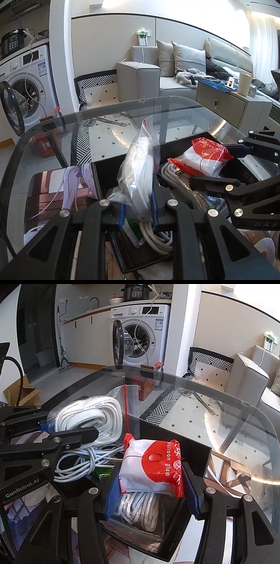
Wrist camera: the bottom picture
Out of the black box at pixel (195, 454) and point (247, 391), which one is the farther away?
A: point (247, 391)
B: the black box at pixel (195, 454)
-> A: point (247, 391)
Looking at this photo, what's the depth of the washing machine at pixel (145, 331)?
A: 1841 mm
B: 6757 mm
C: 961 mm
D: 3527 mm
-> C: 961 mm
Estimate the camera's range to point (100, 429).
A: 152 mm
B: 73 mm
-> A: 152 mm
Which is the more faraway one, point (135, 475) or point (71, 390)?
A: point (135, 475)
B: point (71, 390)
-> B: point (71, 390)
Depth reading at point (206, 375)?
A: 709 mm
B: 358 mm
C: 1401 mm
D: 181 mm
-> C: 1401 mm
What's the range from the camera to point (73, 455)?
A: 83 mm
B: 435 mm
C: 145 mm
D: 251 mm
-> C: 145 mm
What's the 3D distance point (71, 390) to the washing machine at pixel (145, 331)?
A: 638 mm
B: 945 mm
C: 2071 mm
D: 1399 mm
-> B: 945 mm
